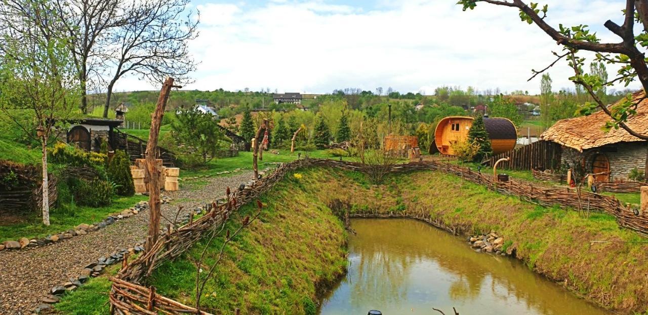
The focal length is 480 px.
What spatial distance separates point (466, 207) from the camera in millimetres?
17188

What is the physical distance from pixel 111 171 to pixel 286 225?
5603 millimetres

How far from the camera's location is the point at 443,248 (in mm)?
15078

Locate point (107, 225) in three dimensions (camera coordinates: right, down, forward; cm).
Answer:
(-478, 150, 1048)

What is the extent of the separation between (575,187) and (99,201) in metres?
14.7

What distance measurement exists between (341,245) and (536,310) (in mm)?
5508

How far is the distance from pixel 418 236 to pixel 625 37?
1358cm

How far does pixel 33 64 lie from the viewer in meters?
10.3

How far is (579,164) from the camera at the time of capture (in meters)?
19.9

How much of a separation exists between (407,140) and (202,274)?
76.9ft

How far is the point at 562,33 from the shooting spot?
12.4 ft

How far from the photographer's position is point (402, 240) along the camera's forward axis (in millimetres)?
15977

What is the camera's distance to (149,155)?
283 inches

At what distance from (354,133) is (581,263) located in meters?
13.4

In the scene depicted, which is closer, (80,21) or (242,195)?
(242,195)

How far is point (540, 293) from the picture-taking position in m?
11.4

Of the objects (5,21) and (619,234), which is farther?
(5,21)

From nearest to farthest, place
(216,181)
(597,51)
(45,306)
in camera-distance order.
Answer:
(597,51) < (45,306) < (216,181)

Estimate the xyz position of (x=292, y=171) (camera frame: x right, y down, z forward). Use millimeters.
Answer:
(-1225, 539, 18422)

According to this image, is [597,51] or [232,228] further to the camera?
[232,228]

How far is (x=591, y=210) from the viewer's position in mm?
12883

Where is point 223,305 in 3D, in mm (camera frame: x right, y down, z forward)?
(-1557, 2283, 7332)

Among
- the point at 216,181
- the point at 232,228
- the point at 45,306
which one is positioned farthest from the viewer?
the point at 216,181
